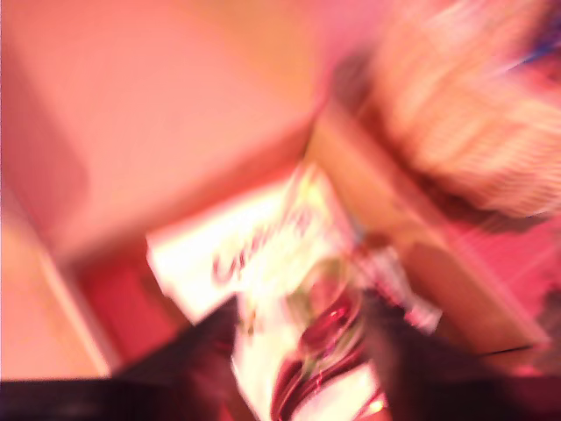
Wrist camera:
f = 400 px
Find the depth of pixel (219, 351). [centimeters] 10.5 centimeters
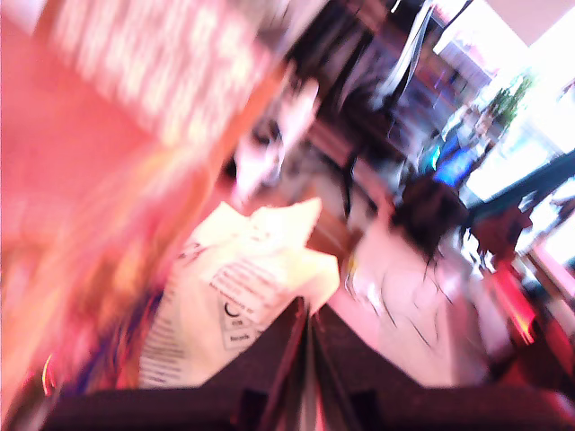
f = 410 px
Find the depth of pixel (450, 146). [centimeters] 321.1 centimeters
